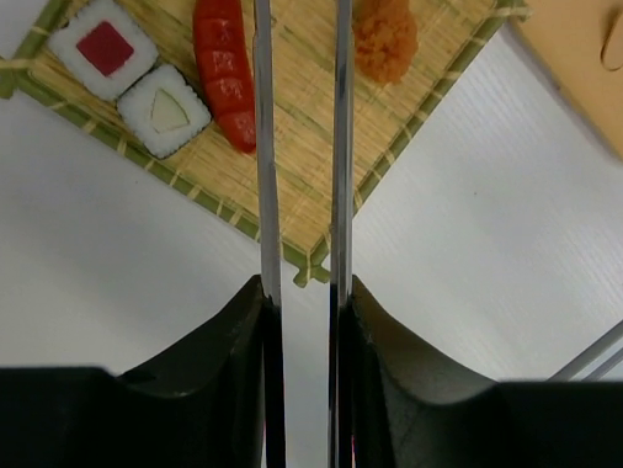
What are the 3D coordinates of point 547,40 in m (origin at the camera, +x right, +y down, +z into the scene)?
(0.151, -0.124, 0.305)

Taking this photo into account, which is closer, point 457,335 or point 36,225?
point 36,225

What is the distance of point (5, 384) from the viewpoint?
34mm

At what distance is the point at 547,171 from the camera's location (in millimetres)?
338

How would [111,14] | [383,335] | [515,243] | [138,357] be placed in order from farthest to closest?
1. [515,243]
2. [138,357]
3. [111,14]
4. [383,335]

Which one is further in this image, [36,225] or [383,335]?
[36,225]

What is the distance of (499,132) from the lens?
0.32 metres

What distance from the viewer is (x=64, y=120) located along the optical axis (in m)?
0.28

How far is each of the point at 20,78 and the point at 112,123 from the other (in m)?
0.05

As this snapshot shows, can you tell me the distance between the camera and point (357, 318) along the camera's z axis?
107mm

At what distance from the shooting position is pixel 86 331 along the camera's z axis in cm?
31.7

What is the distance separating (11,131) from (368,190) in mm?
216

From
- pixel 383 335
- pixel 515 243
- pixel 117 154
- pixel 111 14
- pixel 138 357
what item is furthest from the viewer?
pixel 515 243

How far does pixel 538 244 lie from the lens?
355mm

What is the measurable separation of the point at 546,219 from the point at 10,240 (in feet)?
1.19

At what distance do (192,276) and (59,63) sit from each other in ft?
0.48

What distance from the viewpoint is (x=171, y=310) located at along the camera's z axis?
32.2 centimetres

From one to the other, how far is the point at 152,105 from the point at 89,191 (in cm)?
7.5

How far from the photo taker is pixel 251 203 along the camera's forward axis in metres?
0.30

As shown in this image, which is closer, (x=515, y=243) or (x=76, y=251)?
(x=76, y=251)

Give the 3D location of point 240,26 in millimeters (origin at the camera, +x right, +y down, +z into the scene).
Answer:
(-38, -112, 255)

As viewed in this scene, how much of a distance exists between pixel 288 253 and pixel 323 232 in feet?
0.09

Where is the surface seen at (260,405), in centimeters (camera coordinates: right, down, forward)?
(-1.2, 4.1, 11.4)
